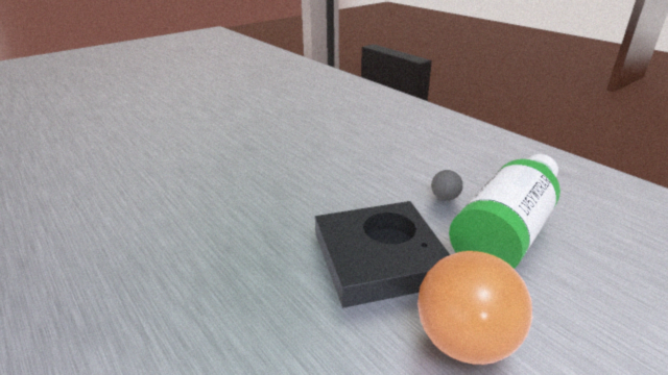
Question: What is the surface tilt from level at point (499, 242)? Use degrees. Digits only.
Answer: 90

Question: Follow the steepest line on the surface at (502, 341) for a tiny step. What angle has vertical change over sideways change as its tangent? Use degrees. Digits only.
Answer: 79

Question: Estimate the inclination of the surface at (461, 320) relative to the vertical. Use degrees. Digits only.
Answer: 27

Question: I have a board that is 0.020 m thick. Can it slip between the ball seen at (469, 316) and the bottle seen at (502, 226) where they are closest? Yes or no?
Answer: Yes

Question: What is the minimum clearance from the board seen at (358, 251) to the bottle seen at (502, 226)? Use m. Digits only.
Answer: 0.008

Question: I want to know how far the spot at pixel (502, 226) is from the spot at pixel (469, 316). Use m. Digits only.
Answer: 0.096

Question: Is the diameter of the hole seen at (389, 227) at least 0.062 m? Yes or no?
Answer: No

